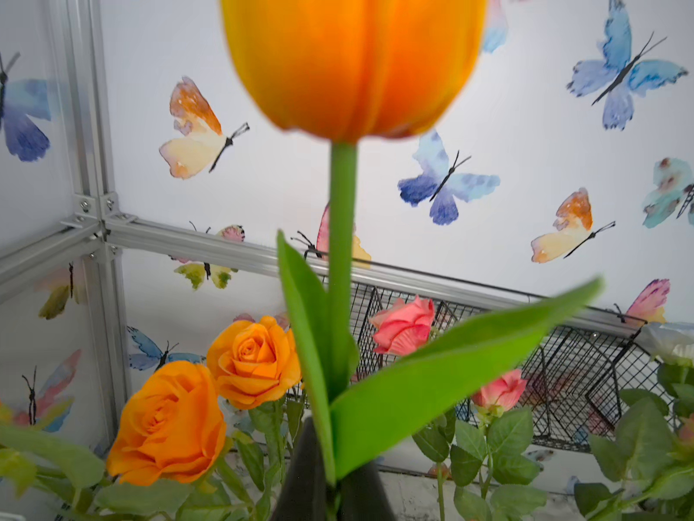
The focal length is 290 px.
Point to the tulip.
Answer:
[355, 68]

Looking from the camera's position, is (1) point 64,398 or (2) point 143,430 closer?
(2) point 143,430

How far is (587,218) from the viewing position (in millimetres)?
464

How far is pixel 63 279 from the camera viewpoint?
368 mm

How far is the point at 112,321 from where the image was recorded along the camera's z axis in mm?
441

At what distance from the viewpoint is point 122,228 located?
14.99 inches

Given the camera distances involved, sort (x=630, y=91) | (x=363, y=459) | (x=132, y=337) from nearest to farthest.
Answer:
(x=363, y=459) → (x=630, y=91) → (x=132, y=337)

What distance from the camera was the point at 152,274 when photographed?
0.429 metres

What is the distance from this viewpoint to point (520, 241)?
46.9 cm

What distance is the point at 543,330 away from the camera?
0.078 metres

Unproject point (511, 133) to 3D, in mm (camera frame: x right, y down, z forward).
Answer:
(214, -156, 401)

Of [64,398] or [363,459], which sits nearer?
[363,459]

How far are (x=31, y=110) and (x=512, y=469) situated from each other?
640 millimetres

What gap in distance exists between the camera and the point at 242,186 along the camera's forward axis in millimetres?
394

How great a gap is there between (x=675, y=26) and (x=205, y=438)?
605mm

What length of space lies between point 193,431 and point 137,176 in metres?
0.351

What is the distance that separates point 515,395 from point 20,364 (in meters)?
0.600

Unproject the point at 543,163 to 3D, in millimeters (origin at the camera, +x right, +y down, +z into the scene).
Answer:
(269, -124, 423)
